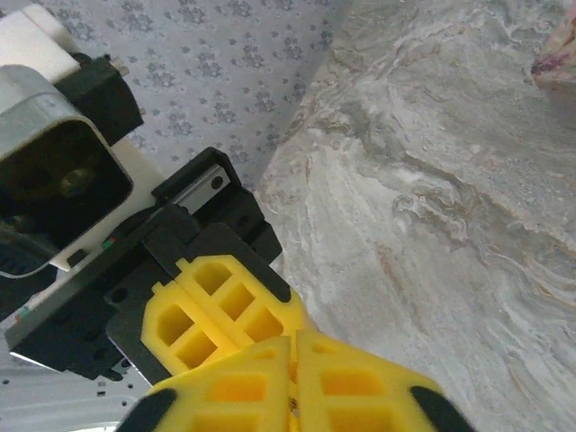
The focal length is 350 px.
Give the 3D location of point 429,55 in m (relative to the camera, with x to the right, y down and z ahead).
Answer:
(0.187, -0.214, 0.466)

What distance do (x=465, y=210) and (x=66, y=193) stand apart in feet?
1.221

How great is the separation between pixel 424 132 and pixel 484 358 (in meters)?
0.262

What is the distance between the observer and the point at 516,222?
12.96 inches

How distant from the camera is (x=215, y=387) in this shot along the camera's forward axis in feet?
0.228

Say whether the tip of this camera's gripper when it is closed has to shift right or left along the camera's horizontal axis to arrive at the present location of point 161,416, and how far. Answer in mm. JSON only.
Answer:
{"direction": "left", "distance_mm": 22}

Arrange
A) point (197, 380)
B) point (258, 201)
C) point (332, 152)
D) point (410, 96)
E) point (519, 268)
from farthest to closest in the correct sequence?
point (258, 201) → point (332, 152) → point (410, 96) → point (519, 268) → point (197, 380)

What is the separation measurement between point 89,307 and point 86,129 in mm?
63

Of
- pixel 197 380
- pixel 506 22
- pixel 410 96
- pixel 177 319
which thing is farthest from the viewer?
pixel 410 96

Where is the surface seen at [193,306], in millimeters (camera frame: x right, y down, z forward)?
(-30, 28, 109)

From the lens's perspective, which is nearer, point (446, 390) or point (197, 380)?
point (197, 380)

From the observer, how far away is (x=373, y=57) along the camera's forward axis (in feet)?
1.791

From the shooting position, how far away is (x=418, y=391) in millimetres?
62

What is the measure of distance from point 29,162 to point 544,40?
1.513 feet

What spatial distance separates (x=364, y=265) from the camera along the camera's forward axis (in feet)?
1.446

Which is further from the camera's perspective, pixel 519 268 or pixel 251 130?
pixel 251 130

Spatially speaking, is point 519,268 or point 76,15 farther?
point 76,15

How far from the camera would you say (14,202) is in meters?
0.073

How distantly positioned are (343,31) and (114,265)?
63.7 centimetres

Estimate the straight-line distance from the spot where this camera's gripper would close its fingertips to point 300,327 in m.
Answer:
0.012

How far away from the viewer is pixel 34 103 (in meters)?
0.070

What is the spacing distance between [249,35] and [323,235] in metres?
0.390

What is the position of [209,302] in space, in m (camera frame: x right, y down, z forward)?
(-0.025, 0.027, 0.109)

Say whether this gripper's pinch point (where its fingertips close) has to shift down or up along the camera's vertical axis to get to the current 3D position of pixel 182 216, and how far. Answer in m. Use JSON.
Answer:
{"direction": "up", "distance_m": 0.035}

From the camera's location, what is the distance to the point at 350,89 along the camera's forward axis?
1.843 feet

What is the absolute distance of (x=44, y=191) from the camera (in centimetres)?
7.7

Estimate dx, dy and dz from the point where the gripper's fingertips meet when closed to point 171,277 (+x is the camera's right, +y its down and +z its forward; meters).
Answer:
(-0.040, -0.015, 0.021)
